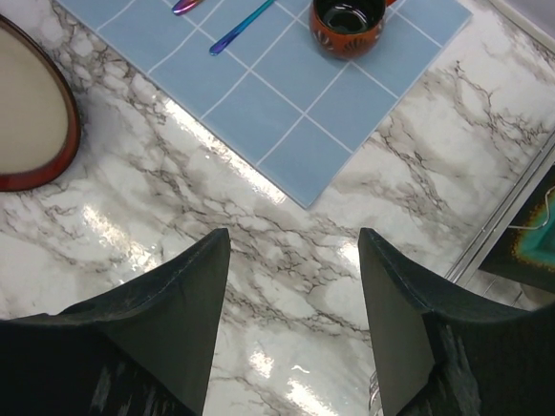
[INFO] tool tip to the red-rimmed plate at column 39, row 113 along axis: 22 cm.
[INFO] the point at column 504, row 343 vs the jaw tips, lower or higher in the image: Lower.
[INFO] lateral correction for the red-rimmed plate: 26 cm to the left.
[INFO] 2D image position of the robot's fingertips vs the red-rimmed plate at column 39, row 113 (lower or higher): Lower.
